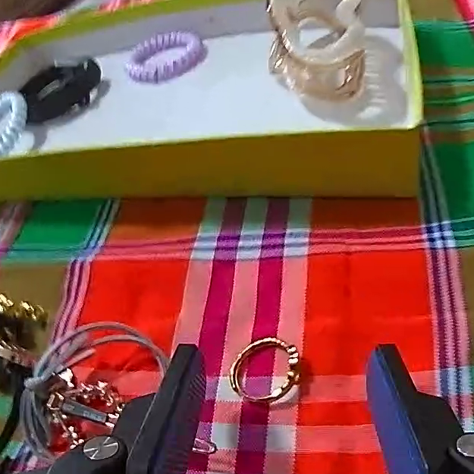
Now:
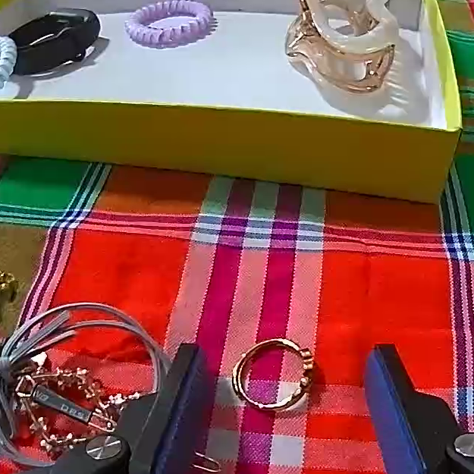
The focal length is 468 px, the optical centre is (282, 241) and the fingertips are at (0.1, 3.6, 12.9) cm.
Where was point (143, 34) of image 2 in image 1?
[140, 72]
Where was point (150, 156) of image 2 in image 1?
[152, 188]
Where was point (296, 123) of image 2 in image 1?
[275, 142]
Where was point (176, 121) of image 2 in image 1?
[170, 154]
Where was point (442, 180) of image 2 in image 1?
[417, 173]
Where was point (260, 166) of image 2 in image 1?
[249, 184]
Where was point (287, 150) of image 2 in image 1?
[271, 167]
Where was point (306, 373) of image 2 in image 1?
[293, 366]
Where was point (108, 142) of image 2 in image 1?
[114, 180]
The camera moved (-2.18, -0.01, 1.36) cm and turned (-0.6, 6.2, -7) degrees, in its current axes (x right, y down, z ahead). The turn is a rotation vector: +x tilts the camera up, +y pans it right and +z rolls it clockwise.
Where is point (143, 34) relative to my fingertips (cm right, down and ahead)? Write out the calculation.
Match in image 1: (140, 72)
Lens distortion: too large to triangulate
Depth: about 22.8 cm
Right of the camera: about -7.5 cm
Down from the camera: about -11.2 cm
Offset = (right, down, depth) - fingertips = (-7.5, -11.2, 22.8) - (0.1, 3.6, 12.9) = (-7.6, -14.8, 9.9) cm
Between the fingers? no
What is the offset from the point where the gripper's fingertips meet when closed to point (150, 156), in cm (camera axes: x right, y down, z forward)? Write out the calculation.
Match in image 1: (152, 188)
Lens distortion: small
With the camera's turn undone = (152, 188) rotated by (0.6, -6.2, 7) degrees = (104, 162)
Parallax in x = 104 - 150 = -46 px
Pixels from centre = 104 - 282 = -178 px
Depth = (focal length * move right - pixels from centre * move ahead) / parallax = (468 * (-2.18) - (-178) * 1.36) / (-46) = (-1020.24 - (-242.08)) / (-46) = -778.16 / (-46) = 16.9 cm
Right of the camera: about -5.0 cm
Down from the camera: about -3.2 cm
Offset = (right, down, depth) - fingertips = (-5.0, -3.2, 16.9) - (0.1, 3.6, 12.9) = (-5.1, -6.8, 4.0) cm
Between the fingers? no
